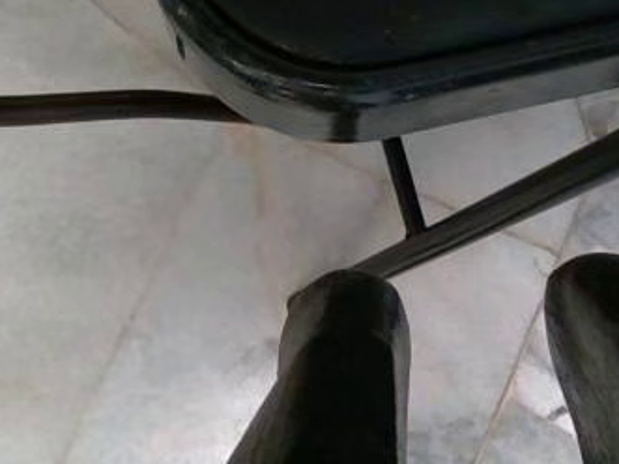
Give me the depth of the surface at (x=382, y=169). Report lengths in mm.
Approximately 657 mm.
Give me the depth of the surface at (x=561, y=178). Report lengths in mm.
Approximately 374 mm.
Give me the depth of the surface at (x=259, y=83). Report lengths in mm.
Approximately 217 mm.
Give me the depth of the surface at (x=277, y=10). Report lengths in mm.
Approximately 216 mm.
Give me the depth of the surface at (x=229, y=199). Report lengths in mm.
Approximately 666 mm.
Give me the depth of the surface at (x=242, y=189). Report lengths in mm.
Approximately 667 mm.
